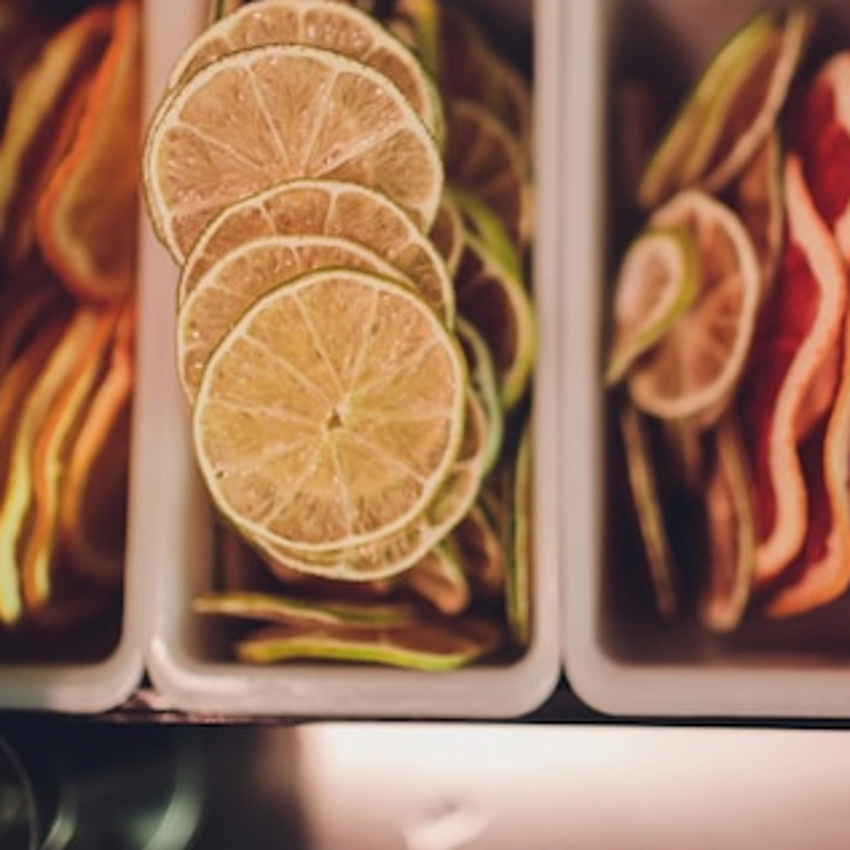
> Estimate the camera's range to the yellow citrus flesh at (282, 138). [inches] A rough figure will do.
Close to 16 inches.
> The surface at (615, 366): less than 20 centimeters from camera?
No
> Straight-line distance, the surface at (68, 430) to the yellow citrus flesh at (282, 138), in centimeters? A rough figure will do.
roughly 7 centimeters
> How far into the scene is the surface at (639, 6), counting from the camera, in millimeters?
Somewhere near 447 millimeters.
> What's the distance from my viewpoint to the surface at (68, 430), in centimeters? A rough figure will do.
I'd estimate 42 centimeters.
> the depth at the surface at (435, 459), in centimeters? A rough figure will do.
I'd estimate 40 centimeters.
